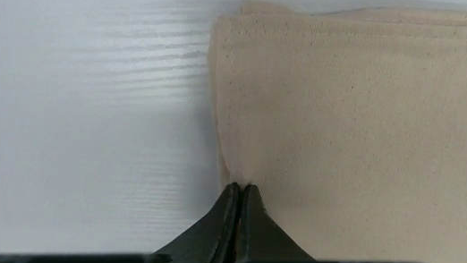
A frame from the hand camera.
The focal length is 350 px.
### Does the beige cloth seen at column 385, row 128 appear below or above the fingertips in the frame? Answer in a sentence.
The beige cloth seen at column 385, row 128 appears above the fingertips in the frame.

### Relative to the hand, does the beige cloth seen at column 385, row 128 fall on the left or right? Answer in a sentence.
In the photo, the beige cloth is found to the right of the gripper.

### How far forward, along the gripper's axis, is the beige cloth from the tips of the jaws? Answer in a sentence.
The approach depth from the fingertips to the beige cloth is about 1.9cm.

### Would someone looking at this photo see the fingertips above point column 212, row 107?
No.

